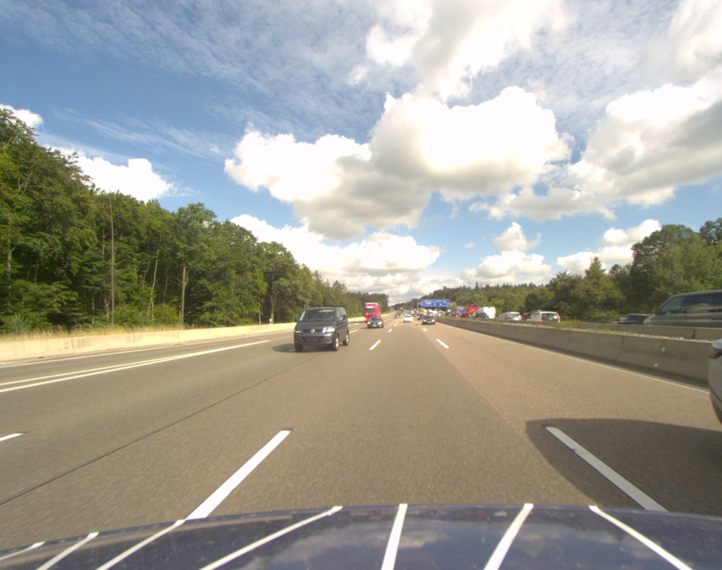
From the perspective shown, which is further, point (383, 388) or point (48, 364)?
point (48, 364)

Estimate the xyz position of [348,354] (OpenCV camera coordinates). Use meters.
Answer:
(-0.42, 3.06, 16.12)

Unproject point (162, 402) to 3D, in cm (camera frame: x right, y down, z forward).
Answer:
(-397, 243, 788)

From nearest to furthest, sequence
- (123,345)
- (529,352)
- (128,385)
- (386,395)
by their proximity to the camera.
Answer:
(386,395) < (128,385) < (529,352) < (123,345)

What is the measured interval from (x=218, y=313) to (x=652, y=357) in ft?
260

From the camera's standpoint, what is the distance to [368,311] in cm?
7649

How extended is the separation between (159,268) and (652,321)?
266ft

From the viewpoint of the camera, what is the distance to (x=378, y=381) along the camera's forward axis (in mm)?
9133

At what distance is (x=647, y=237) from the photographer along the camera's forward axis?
240ft

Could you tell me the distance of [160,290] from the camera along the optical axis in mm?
75136

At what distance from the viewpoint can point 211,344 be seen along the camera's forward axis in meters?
24.3

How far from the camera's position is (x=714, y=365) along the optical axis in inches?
119

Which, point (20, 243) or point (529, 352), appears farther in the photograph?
point (20, 243)

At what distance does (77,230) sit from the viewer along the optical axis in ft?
162

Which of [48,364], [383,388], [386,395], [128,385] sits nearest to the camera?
[386,395]

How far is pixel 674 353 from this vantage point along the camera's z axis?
12.1 ft

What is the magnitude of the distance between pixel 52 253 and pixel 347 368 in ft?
163

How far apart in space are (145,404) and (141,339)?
1646 cm

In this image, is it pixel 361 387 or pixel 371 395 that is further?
pixel 361 387

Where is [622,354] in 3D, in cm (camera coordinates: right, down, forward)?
(359, 95, 461)

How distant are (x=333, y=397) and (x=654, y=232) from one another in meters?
91.3

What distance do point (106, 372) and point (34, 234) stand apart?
44.3 m

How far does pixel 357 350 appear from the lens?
17.8 meters
